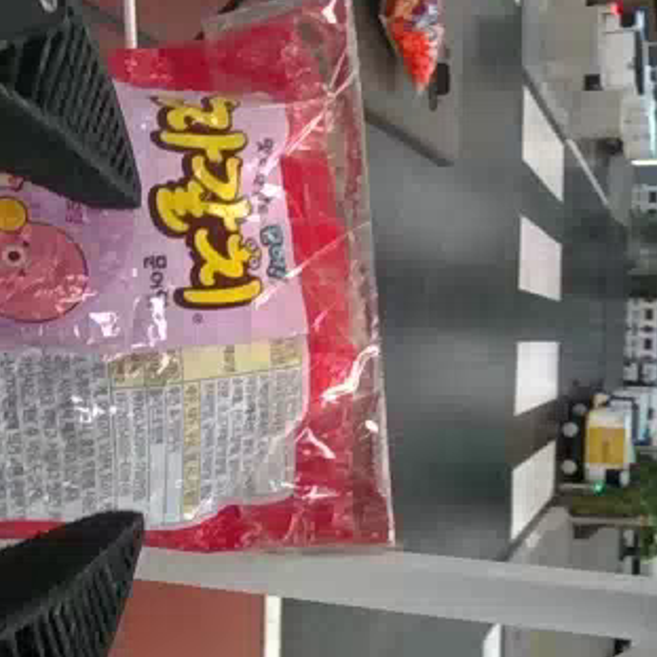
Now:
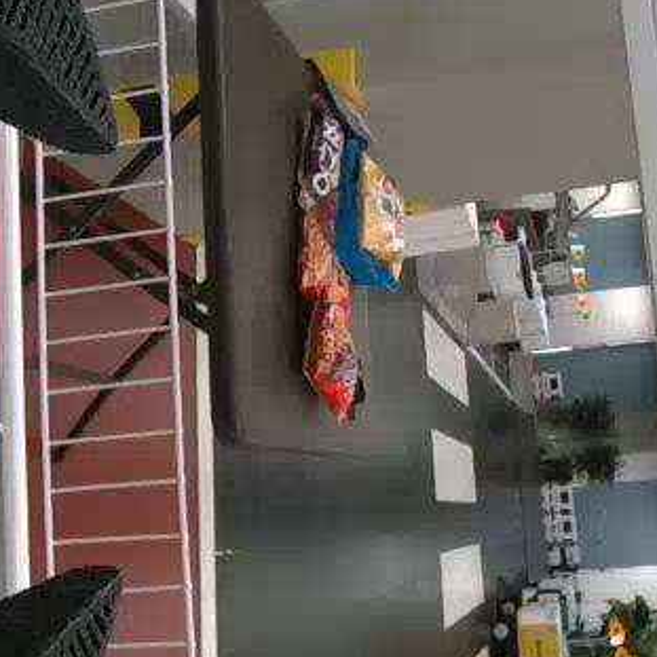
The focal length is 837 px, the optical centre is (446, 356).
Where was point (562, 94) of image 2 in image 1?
out of view
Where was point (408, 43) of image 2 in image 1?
out of view
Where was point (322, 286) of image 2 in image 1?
out of view
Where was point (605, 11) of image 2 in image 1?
out of view
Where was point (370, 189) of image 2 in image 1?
out of view
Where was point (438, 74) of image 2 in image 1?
out of view
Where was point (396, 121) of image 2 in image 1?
out of view
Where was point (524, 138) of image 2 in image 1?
out of view
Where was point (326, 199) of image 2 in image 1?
out of view
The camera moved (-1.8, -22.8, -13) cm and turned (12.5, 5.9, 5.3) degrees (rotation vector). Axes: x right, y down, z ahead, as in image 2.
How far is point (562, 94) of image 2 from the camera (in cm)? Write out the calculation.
Same point in image 1: out of view, so can't triangulate
Depth by eye ≈ 192.3 cm
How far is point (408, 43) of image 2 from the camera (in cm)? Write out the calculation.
Same point in image 1: out of view, so can't triangulate
Depth by eye ≈ 179.8 cm
